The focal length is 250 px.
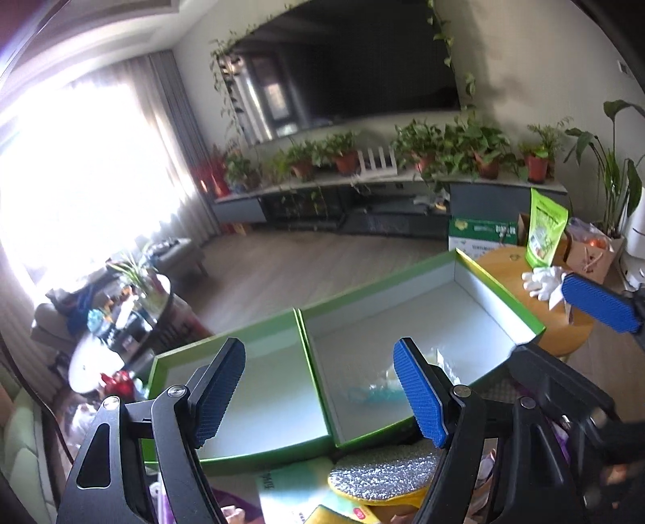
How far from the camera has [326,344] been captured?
38.3 centimetres

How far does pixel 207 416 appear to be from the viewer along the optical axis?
0.069m

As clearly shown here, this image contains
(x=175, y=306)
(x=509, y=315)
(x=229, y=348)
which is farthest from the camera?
(x=175, y=306)

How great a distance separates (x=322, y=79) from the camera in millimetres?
1210

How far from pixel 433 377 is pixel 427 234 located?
4.257 feet

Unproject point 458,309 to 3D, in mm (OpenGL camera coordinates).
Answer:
(223, -56, -356)

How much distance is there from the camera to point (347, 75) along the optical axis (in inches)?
44.34

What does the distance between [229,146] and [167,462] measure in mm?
2459

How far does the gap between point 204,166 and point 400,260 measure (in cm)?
203.6

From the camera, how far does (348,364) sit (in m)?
0.344

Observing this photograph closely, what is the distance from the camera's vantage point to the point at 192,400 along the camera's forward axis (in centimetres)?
6.8

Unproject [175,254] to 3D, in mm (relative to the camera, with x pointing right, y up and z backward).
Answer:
(-1054, 146, -1584)

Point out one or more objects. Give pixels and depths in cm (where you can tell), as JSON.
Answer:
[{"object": "round wooden table", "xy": [504, 262], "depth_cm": 55.2}, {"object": "upright green pouch", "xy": [546, 233]}, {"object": "white glove", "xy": [542, 282]}]

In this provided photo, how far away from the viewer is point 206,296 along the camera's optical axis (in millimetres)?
1670

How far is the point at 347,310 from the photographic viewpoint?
0.382 meters

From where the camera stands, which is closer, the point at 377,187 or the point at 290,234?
the point at 377,187

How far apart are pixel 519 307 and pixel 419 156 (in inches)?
44.31

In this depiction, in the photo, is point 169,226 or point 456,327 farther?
point 169,226
